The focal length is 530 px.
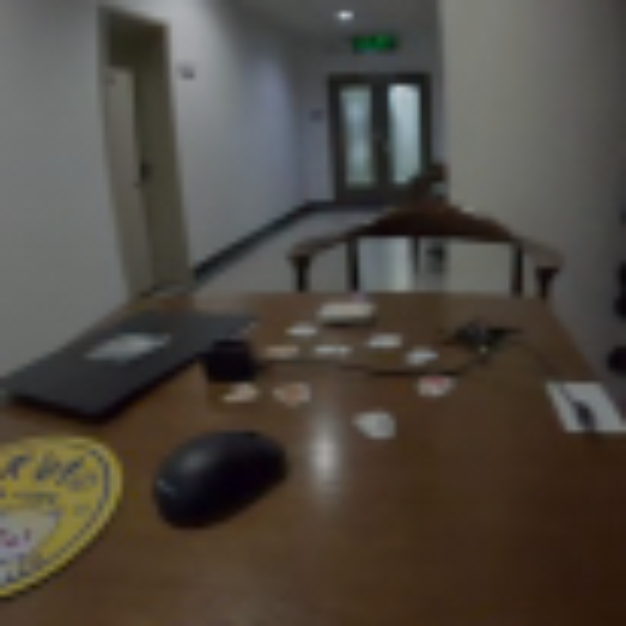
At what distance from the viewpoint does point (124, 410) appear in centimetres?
52.5

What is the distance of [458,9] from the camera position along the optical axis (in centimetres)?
158.1

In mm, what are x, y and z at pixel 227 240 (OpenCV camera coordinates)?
(-754, -677, 4723)

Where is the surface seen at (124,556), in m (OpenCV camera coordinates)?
(-0.130, 0.155, 0.314)

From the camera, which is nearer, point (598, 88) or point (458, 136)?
point (598, 88)

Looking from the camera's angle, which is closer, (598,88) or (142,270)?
(598,88)

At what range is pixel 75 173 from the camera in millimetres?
2608

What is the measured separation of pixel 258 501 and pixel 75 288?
2.62 m

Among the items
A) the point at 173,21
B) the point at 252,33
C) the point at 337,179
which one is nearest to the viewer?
the point at 173,21

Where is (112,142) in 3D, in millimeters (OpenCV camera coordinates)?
(-1319, -1207, 3265)

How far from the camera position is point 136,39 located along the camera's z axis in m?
3.33

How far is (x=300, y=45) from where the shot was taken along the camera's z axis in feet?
20.96

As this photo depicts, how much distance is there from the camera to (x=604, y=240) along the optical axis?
1.45 m

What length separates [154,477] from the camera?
1.205ft

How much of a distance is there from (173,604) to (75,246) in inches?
106.86

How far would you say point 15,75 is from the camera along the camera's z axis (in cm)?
202.2

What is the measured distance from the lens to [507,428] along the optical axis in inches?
17.11

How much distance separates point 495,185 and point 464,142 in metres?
0.21

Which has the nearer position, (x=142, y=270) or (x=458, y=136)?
(x=458, y=136)

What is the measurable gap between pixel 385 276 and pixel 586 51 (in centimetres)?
276.3

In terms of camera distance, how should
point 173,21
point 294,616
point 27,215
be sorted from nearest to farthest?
1. point 294,616
2. point 27,215
3. point 173,21

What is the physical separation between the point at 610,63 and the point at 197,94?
3356 mm

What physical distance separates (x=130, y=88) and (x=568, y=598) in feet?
12.83
